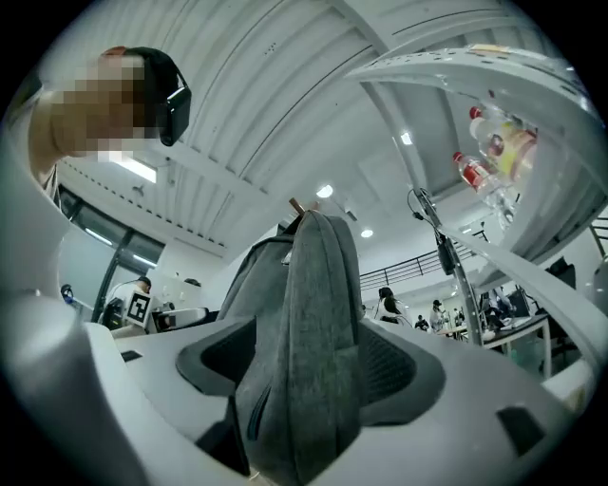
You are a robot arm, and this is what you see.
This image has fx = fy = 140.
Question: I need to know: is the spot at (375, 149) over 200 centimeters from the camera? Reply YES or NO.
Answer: NO

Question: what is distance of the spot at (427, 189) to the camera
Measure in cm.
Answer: Roughly 48.2 centimeters from the viewpoint.

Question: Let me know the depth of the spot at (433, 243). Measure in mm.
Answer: It's roughly 4250 millimeters from the lens.

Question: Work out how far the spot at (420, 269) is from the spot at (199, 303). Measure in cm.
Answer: 657.2 centimeters

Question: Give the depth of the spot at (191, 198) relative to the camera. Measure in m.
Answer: It's 1.782 meters away.

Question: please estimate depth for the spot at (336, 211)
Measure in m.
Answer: Estimated at 4.542 meters.

